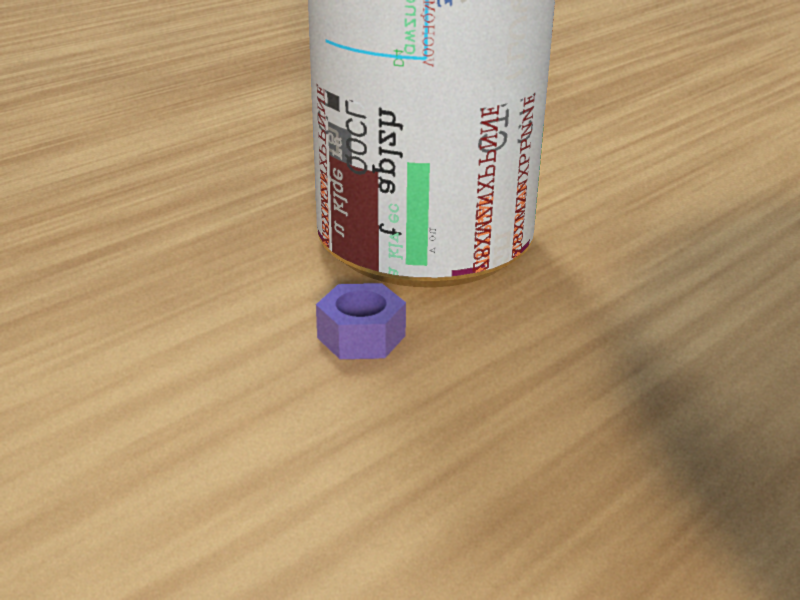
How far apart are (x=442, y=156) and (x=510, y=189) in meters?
0.020

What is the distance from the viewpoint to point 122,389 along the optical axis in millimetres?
185

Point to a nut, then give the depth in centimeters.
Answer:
(361, 331), 19.1 centimeters

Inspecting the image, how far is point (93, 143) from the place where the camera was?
0.958 feet

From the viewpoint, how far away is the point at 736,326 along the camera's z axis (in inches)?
8.13

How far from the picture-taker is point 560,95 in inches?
13.13

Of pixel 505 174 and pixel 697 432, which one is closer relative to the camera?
pixel 697 432

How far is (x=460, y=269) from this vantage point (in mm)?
213

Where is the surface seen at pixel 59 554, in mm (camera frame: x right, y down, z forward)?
(-53, 39, 148)

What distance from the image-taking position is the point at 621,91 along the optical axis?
338 mm

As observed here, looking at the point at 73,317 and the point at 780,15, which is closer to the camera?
the point at 73,317

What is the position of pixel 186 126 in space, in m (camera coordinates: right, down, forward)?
(-0.068, -0.055, 0.305)

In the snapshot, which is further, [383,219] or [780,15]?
[780,15]

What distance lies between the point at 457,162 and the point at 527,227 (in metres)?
0.031

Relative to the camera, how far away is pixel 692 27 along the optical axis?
41.0cm

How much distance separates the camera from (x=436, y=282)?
0.215m

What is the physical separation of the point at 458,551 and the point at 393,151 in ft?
0.283

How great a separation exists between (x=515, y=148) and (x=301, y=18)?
0.785 ft
